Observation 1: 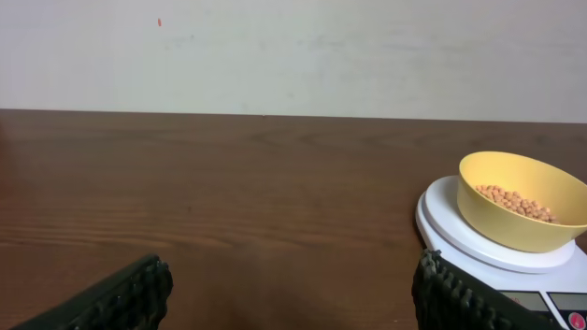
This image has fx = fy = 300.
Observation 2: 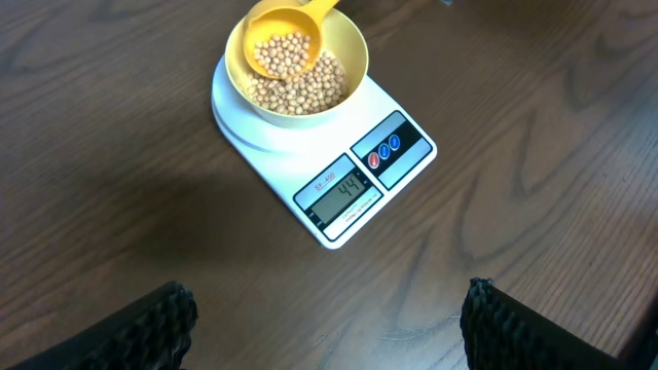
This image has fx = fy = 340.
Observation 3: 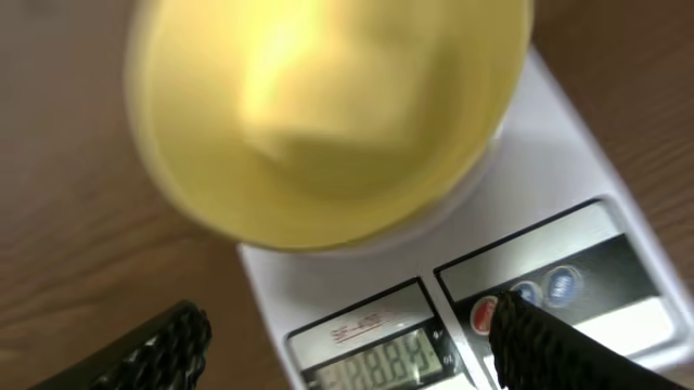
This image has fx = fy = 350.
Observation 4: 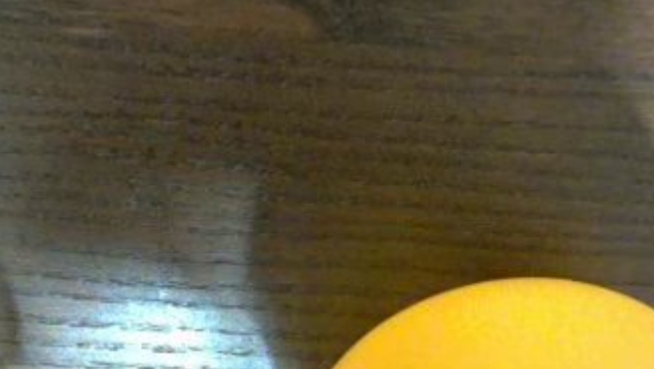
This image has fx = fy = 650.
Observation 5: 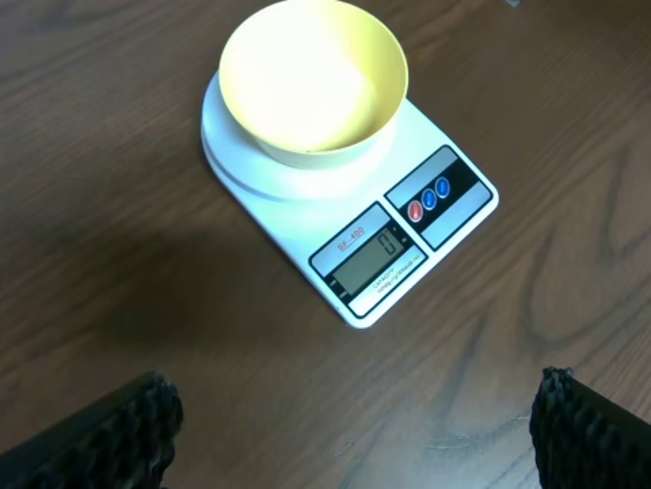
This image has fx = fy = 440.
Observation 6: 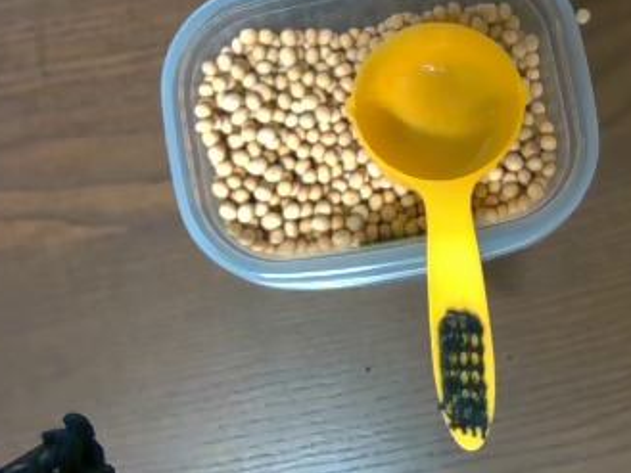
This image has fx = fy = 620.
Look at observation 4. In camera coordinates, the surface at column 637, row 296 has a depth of 11.1 centimetres.
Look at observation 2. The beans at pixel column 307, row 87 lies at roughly 31.0 centimetres from the camera.
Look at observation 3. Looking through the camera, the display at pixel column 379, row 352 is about 14.7 centimetres away.
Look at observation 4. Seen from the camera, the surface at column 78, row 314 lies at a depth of 10.1 centimetres.
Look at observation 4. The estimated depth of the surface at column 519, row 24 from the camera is 9.4 centimetres.
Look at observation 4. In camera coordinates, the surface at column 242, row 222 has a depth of 9.9 centimetres.
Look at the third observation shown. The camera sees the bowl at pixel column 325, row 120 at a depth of 14.4 centimetres.
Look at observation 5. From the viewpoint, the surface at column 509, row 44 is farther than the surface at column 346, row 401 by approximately 10.0 centimetres.
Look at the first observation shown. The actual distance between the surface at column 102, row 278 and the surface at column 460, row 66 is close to 65.8 centimetres.
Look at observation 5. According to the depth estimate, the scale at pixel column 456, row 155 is 33.4 centimetres from the camera.
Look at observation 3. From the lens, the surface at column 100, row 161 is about 23.7 centimetres away.
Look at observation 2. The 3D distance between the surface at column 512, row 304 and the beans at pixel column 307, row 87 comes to 26.8 centimetres.
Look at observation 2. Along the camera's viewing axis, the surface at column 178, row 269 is 29.7 centimetres out.
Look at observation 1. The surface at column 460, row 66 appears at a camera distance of 58.5 centimetres.
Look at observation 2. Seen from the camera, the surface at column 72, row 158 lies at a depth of 32.3 centimetres.
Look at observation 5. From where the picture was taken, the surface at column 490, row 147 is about 36.2 centimetres away.
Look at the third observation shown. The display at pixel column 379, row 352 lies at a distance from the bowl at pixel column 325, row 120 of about 9.9 centimetres.
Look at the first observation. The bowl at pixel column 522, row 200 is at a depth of 32.7 centimetres.
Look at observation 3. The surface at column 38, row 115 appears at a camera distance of 26.3 centimetres.
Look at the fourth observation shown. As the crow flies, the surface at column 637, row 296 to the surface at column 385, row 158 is 4.9 centimetres.
